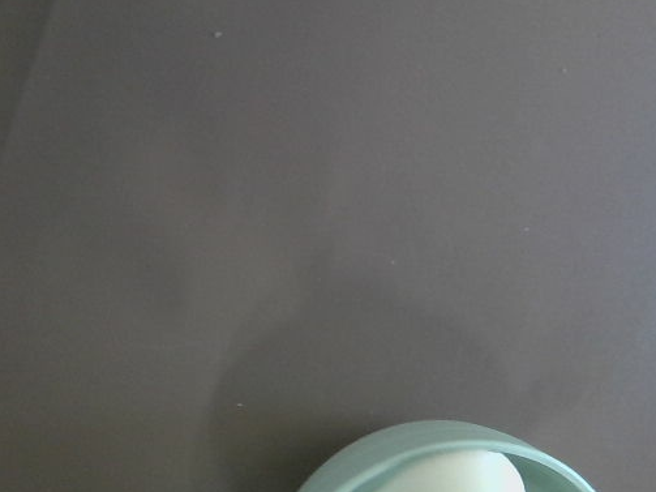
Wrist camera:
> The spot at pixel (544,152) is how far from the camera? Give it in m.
The spot at pixel (544,152) sits about 0.23 metres away.
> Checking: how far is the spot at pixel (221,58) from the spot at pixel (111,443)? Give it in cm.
My estimate is 14 centimetres.
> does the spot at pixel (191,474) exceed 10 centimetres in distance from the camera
yes
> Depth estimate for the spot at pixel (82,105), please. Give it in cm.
The spot at pixel (82,105) sits about 20 centimetres away.
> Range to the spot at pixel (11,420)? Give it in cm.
Approximately 21 centimetres.
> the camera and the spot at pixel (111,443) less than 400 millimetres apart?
yes
